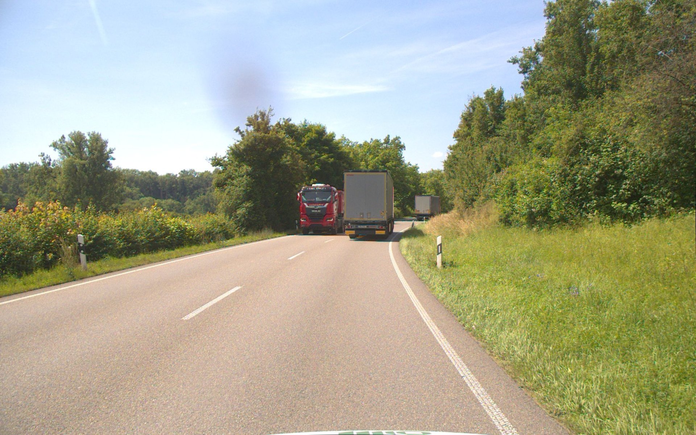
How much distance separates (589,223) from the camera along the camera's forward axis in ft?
65.6

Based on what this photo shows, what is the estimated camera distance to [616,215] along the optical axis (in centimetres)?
2000

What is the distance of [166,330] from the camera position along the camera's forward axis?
7.75m

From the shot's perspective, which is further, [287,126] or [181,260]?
[287,126]

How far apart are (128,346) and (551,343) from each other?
16.0ft

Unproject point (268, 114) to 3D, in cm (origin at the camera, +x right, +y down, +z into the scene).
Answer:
(-665, -740, 4590)

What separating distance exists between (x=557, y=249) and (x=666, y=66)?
7538mm

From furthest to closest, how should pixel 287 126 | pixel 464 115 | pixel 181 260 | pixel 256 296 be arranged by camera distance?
pixel 464 115, pixel 287 126, pixel 181 260, pixel 256 296

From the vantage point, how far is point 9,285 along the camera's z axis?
12459 mm

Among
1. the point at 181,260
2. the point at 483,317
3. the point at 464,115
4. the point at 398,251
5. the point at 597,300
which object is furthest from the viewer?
the point at 464,115

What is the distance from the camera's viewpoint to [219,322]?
27.4ft

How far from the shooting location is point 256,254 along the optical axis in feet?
74.6

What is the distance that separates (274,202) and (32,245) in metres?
34.7

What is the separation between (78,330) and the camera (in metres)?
7.70

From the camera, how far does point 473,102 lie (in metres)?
72.1

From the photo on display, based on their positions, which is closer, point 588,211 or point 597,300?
point 597,300

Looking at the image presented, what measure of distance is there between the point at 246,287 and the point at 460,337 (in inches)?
238

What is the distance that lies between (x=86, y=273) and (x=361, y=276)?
270 inches

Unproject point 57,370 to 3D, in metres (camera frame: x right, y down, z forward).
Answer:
(-2.95, 1.49, 5.84)

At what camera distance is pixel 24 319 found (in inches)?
339

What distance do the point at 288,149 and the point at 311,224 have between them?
22.4ft

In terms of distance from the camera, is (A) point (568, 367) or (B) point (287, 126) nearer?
(A) point (568, 367)

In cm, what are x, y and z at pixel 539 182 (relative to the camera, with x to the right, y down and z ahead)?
(710, -116, 2238)
